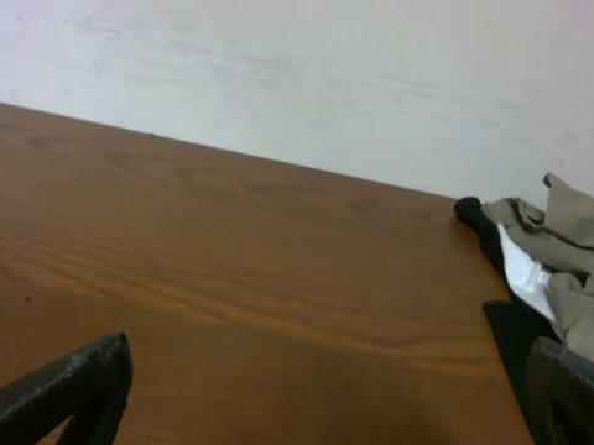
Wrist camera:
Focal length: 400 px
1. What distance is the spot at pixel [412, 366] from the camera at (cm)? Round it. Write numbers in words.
Thirty-one centimetres
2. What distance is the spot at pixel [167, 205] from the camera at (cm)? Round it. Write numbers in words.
Forty-seven centimetres
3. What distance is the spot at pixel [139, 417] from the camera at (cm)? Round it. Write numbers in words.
Twenty-five centimetres
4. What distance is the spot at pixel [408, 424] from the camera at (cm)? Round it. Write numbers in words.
Twenty-seven centimetres
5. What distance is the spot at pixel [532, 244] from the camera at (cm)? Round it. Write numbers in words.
Forty-three centimetres
